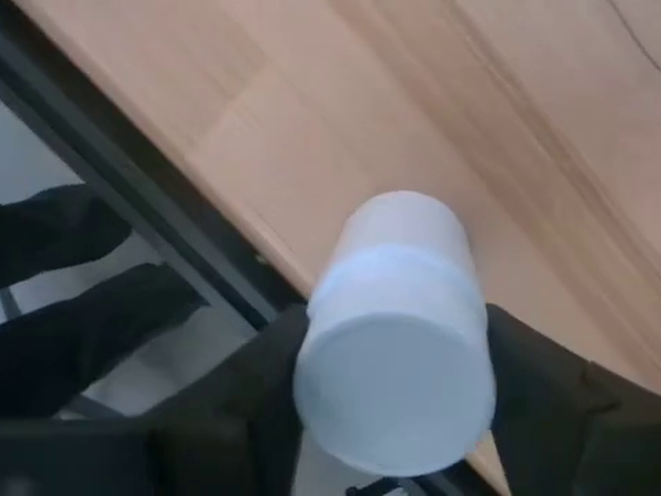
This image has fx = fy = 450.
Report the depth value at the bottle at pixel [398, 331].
7.3 cm

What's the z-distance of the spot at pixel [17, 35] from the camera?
14.6 cm

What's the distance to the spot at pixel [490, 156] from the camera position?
12.5 cm

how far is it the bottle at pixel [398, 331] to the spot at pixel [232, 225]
9.7 cm

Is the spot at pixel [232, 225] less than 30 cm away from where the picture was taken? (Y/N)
Y

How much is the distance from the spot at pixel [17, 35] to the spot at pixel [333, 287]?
13.8 cm

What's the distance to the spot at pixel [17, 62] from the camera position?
14.9 cm

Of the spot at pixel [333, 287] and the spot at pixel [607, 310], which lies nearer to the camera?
the spot at pixel [333, 287]

